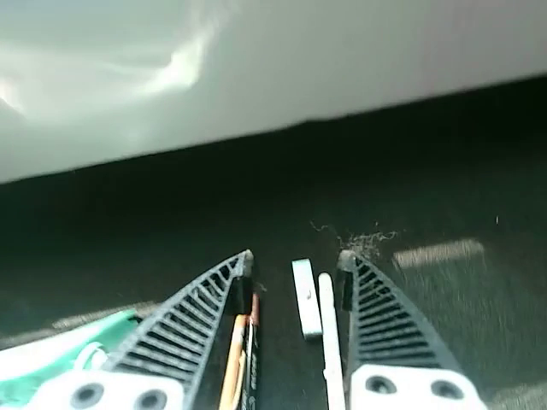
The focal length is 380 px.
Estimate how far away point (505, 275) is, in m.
0.34
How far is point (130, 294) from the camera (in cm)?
37.3
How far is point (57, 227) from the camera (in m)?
0.44
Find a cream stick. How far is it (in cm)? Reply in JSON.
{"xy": [327, 329], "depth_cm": 32.9}
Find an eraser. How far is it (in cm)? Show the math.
Position in the image: (303, 299)
Opposite edges: (301, 260), (313, 337)
Apparent span = √((313 − 301)² + (337 − 260)²) = 78 px
Real span ≈ 7.3 cm
Distance from the camera = focal length × real span ÷ apparent span = 380 × 7.3 ÷ 78 = 35.6 cm
